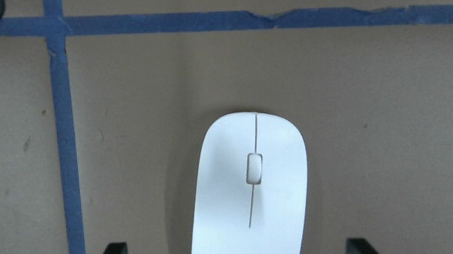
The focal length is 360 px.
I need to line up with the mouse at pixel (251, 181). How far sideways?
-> 11 millimetres to the right.
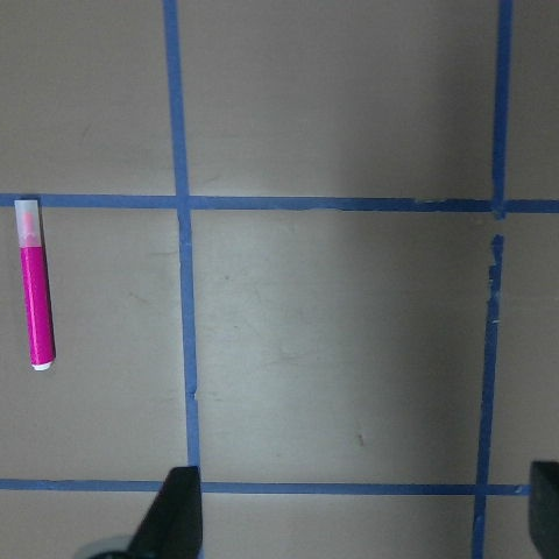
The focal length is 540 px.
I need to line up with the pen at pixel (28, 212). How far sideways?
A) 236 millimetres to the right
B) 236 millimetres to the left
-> B)
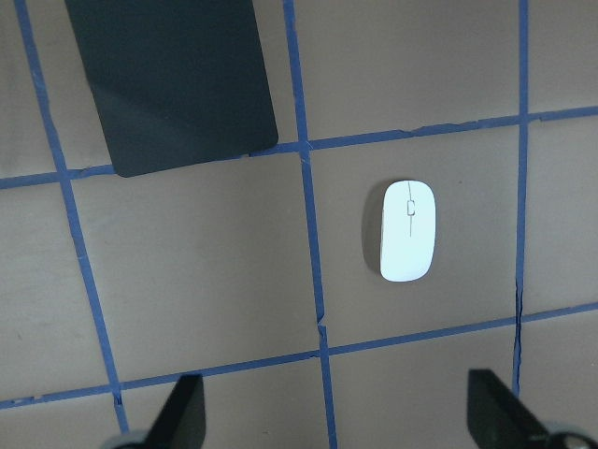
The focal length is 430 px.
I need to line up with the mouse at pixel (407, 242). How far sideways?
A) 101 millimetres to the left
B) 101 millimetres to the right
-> B)
